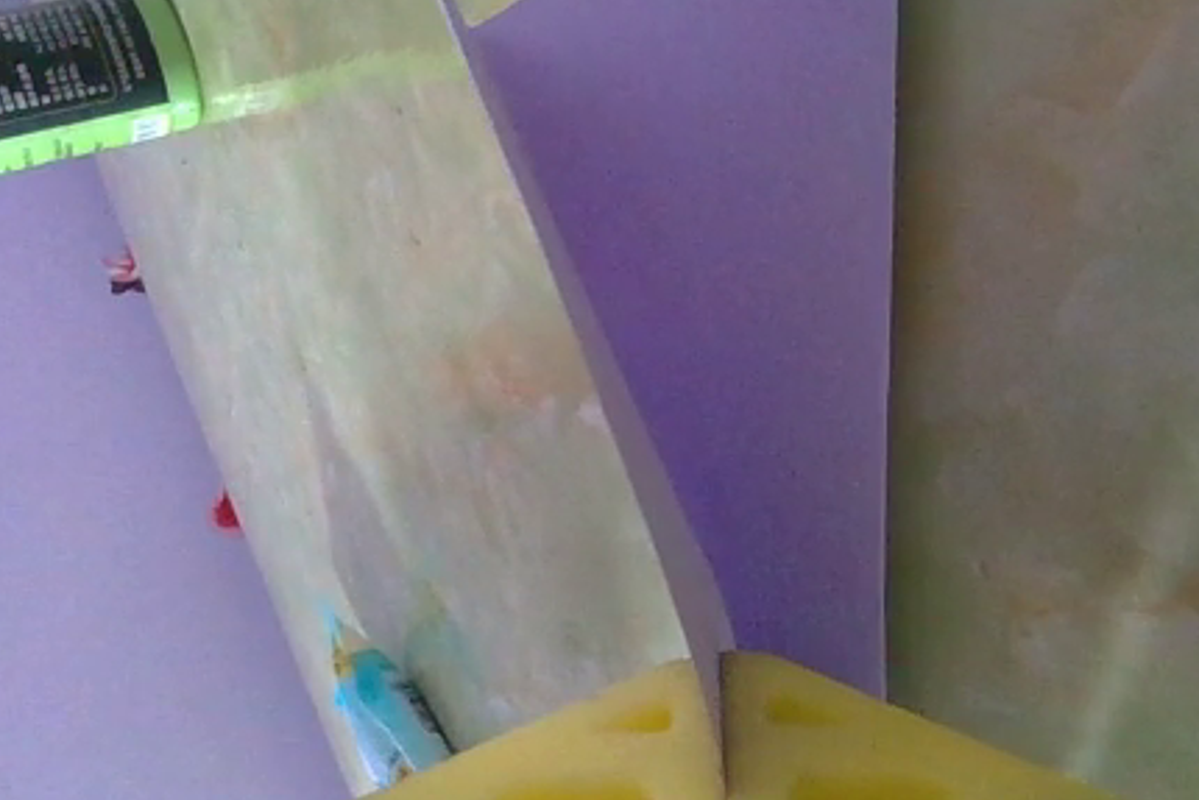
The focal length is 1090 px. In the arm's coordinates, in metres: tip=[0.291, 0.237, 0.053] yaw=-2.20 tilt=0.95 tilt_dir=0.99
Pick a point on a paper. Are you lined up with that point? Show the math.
Paper: at (687, 87)
Where the gripper would land if lowered straight down: (1034, 519)
Offset right in the picture ≈ -0.047 m
Offset up in the picture ≈ 0.037 m
Picture right, in the arm's axes = (cos(yaw), sin(yaw)) = (cos(-2.20), sin(-2.20)) = (-0.589, -0.808)
Picture up, in the arm's axes = (-sin(yaw), cos(yaw)) = (0.808, -0.589)
Move = offset right * picture right + offset up * picture up = -0.047 * (-0.589, -0.808) + 0.037 * (0.808, -0.589) = (0.058, 0.016) m
Target = tip + move = (0.291, 0.237) + (0.058, 0.016) = (0.349, 0.253) m
Distance to move = sqrt(0.058^2 + 0.016^2) = 0.060 m
Lined up (within 0.02 m)? 0.060 >= 0.02, so no
